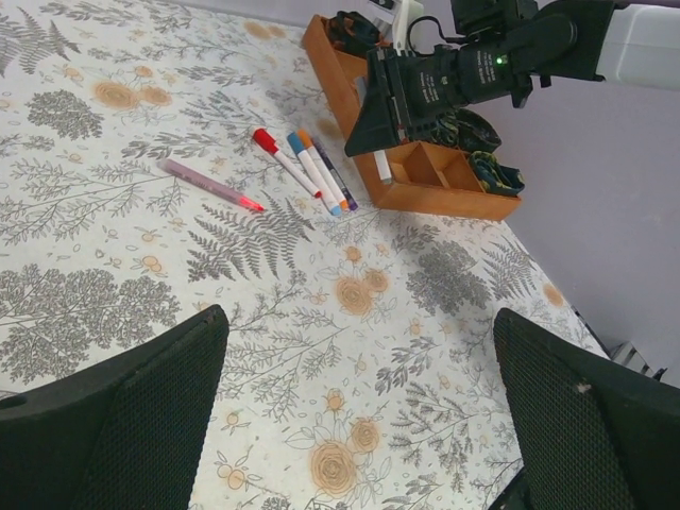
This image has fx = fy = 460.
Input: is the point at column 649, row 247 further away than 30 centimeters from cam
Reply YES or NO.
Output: YES.
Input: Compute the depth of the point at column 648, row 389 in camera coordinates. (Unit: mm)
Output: I'd say 80 millimeters.
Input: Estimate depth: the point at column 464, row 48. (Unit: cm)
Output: The depth is 42.2 centimeters.
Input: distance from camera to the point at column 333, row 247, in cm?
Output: 50.0 centimeters.
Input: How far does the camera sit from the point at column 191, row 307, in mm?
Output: The camera is 380 millimeters from the point at column 191, row 307.
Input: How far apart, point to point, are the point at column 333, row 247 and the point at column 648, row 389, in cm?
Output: I'd say 42.6 centimeters.
